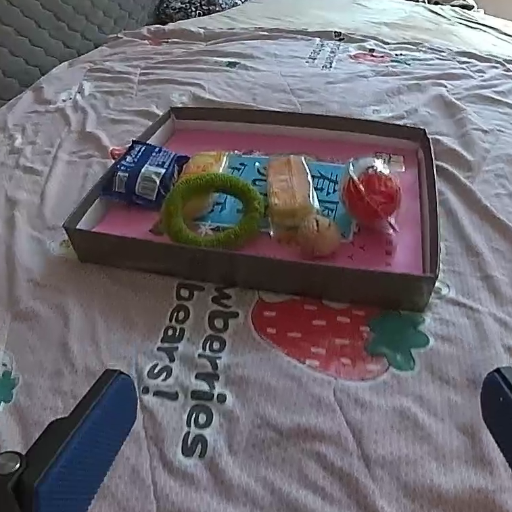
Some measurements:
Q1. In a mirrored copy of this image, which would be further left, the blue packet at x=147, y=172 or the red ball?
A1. The red ball.

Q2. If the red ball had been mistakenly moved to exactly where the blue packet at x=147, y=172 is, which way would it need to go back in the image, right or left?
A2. Right.

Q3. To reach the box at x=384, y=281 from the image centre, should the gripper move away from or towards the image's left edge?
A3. Away from.

